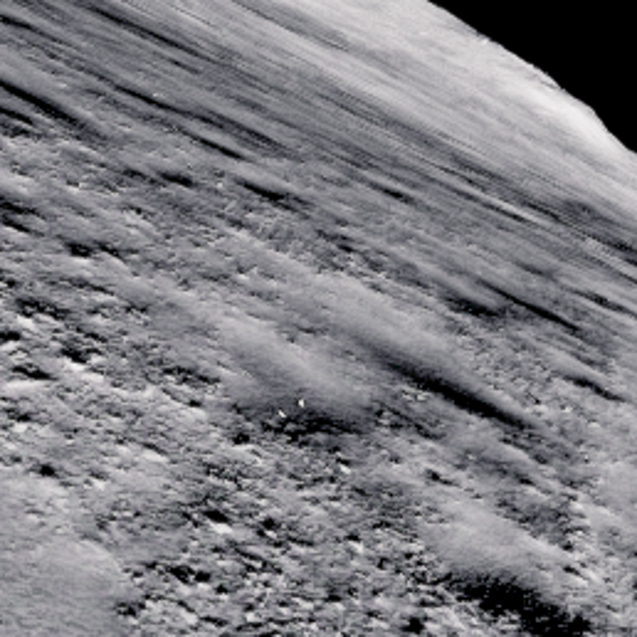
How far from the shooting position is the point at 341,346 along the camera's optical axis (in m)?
4.92

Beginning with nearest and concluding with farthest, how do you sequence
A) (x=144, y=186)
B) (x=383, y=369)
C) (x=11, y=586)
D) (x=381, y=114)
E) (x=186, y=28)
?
1. (x=11, y=586)
2. (x=383, y=369)
3. (x=144, y=186)
4. (x=186, y=28)
5. (x=381, y=114)

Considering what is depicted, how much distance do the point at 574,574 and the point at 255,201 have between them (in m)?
4.09

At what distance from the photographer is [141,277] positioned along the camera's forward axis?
421cm

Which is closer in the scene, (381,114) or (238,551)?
(238,551)

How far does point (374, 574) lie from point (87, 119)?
190 inches

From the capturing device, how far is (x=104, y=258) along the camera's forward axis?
4.17 meters

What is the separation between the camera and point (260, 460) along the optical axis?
3283 mm

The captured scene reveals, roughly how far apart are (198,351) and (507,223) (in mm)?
11811

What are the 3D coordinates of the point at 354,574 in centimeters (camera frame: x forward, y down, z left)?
(298, 90, -10)

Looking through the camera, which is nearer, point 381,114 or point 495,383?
point 495,383

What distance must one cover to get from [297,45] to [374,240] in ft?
84.9

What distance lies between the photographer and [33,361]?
2.97 metres

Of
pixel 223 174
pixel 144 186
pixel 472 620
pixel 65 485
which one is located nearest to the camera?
pixel 65 485

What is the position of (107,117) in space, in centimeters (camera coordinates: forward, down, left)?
(688, -185, 193)

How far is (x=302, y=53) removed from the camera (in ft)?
98.2

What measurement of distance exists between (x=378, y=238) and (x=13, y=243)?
496 cm

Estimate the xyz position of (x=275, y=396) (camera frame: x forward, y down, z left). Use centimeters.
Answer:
(386, 36, 23)

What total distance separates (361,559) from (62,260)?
202 cm

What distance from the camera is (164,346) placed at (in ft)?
12.0

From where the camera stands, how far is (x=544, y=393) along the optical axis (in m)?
6.32

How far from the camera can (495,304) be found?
8.20 meters

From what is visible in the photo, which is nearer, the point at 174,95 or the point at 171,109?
the point at 171,109
